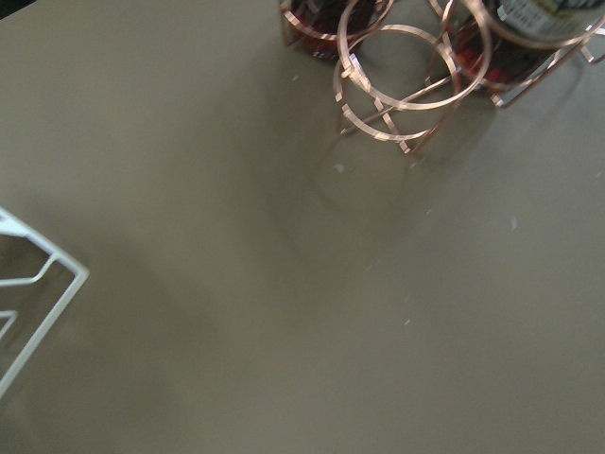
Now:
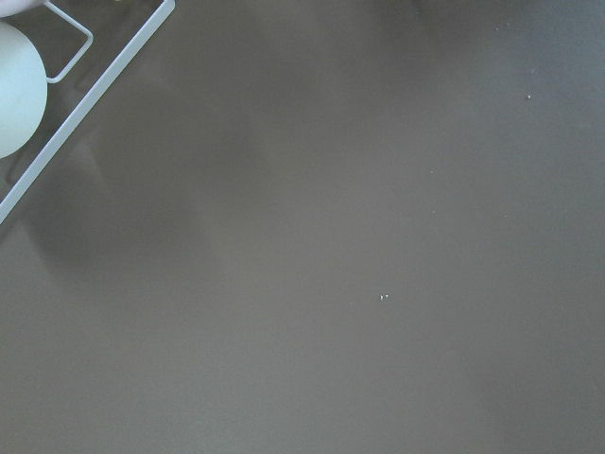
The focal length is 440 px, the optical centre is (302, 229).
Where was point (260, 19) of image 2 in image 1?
[164, 277]
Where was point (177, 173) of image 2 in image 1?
[98, 423]
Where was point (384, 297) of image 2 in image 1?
out of view
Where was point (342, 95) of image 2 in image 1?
[241, 336]
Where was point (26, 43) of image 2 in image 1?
out of view
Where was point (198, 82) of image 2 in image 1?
[113, 338]
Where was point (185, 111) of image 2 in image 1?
[103, 364]
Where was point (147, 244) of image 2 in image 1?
out of view
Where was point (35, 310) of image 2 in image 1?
out of view
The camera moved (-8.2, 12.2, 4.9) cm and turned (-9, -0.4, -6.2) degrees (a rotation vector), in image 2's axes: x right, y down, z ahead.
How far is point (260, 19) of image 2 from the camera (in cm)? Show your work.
Same point in image 1: (164, 277)
Lens distortion: small
Without the rotation = (164, 277) rotated by (9, 0.4, 6.2) degrees = (167, 193)
Parallax in y = 193 − 19 = 174 px
Pixels from centre = 193 − 229 = -36 px
Depth = (focal length × move down − pixels from centre × move ahead) ÷ parallax = (440 × 12.2 − (-36) × 4.9) ÷ 174 = (5368 − (-176.4)) ÷ 174 = 5544.4 ÷ 174 = 31.9 cm
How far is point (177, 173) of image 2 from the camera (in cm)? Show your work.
Same point in image 1: (98, 423)
Lens distortion: small
Without the rotation = (98, 423) rotated by (9, 0.4, 6.2) degrees = (97, 324)
Parallax in y = 324 − 173 = 151 px
Pixels from centre = 324 − 229 = 95 px
Depth = (focal length × move down − pixels from centre × move ahead) ÷ parallax = (440 × 12.2 − 95 × 4.9) ÷ 151 = (5368 − 465.5) ÷ 151 = 4902.5 ÷ 151 = 32.5 cm
